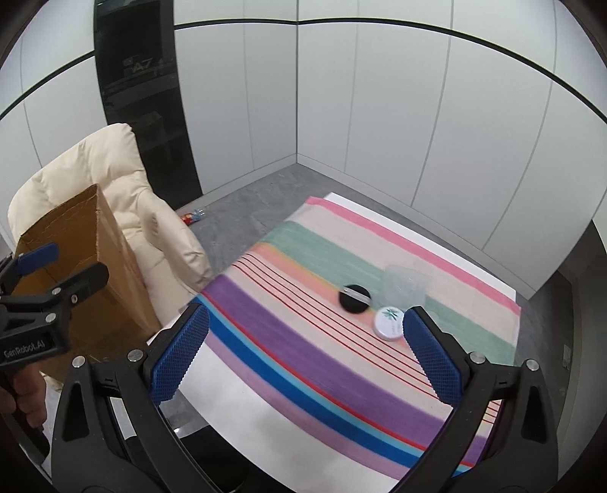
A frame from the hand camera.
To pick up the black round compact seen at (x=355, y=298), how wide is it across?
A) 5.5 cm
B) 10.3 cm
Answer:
A
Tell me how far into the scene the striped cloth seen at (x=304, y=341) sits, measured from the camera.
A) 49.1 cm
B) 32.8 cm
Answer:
B
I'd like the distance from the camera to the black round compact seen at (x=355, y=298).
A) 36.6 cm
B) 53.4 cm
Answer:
A
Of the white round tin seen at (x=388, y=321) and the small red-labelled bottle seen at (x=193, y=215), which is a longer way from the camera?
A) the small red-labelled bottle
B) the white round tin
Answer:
A
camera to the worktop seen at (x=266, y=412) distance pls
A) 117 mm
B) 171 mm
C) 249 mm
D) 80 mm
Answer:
C
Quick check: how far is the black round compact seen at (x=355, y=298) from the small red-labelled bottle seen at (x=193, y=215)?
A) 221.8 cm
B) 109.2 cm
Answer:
B
